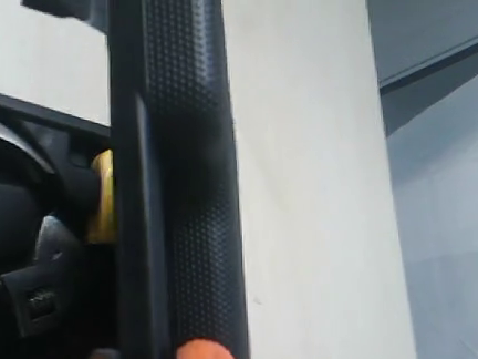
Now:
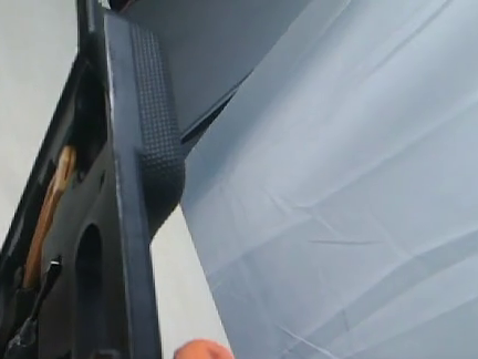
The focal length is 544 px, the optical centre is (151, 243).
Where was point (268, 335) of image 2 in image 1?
[445, 342]
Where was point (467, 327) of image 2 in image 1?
out of view
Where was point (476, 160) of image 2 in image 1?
out of view
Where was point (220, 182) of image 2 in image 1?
[432, 174]
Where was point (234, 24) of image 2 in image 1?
out of view
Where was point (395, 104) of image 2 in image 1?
out of view
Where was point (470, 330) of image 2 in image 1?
out of view
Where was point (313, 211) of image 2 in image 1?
out of view
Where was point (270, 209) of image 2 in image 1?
out of view
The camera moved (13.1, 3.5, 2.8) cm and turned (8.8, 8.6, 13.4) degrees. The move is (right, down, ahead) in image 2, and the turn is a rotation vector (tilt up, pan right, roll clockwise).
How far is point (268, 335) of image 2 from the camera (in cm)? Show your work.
Match in image 1: (445, 342)
Lens distortion: small
Without the rotation = (445, 342) rotated by (-8.8, -8.6, -13.4) degrees = (377, 361)
Shift in x = 377 - 268 = 109 px
Pixels from centre = 377 - 151 = 226 px
Depth = (focal length * move right - pixels from centre * move ahead) / shift = (544 * 13.1 - 226 * 2.8) / 109 = (7126.4 - 632.8) / 109 = 6493.6 / 109 = 59.6 cm
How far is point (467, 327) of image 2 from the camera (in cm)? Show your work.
Match in image 1: out of view, so can't triangulate
Estimated depth ~ 46.3 cm
